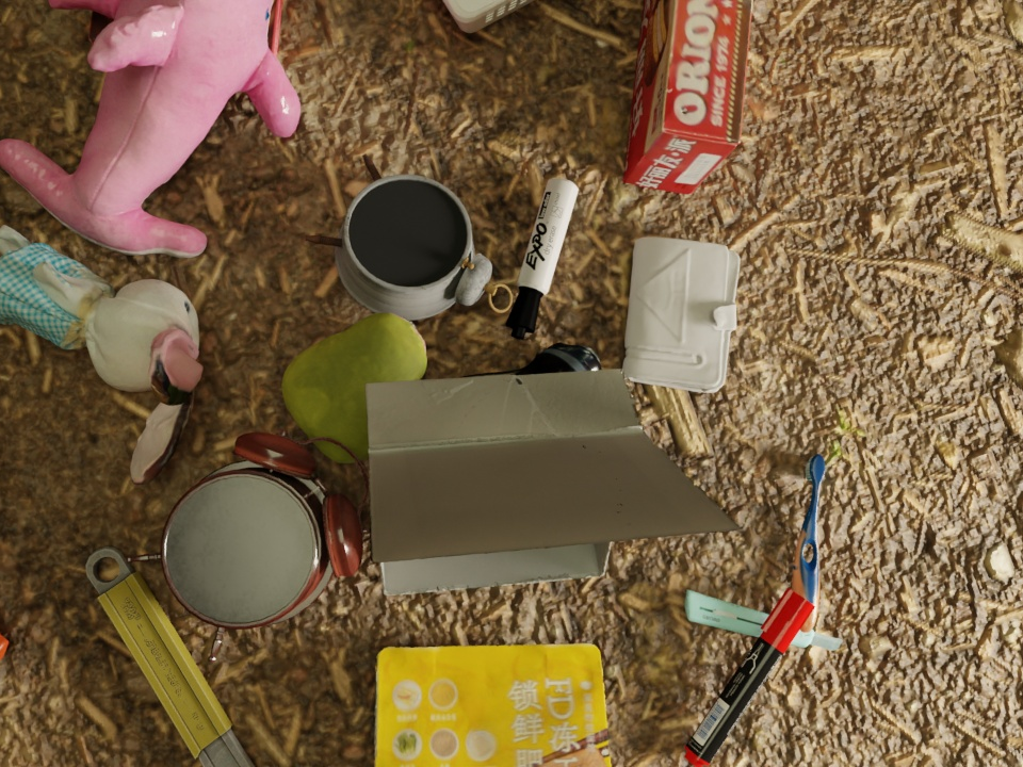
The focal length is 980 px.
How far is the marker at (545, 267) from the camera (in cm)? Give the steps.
Opposite edges: (565, 178), (517, 338)
True size across the view ≈ 12.7 cm
Size in the image = √((565 − 517)² + (338 − 178)²) = 167 px
Distance from the camera = focal length × true size / size in the image = 980 × 12.7 / 167 = 74.5 cm
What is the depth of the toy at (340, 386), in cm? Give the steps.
Opposite edges: (409, 321), (319, 450)
True size across the view ≈ 11.2 cm
Size in the image = √((409 − 319)² + (450 − 321)²) = 157 px
Distance from the camera = focal length × true size / size in the image = 980 × 11.2 / 157 = 69.9 cm
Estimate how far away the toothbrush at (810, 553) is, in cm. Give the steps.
Opposite edges: (813, 455), (803, 630)
True size across the view ≈ 13.3 cm
Size in the image = √((813 − 803)² + (630 − 455)²) = 175 px
Distance from the camera = focal length × true size / size in the image = 980 × 13.3 / 175 = 74.5 cm
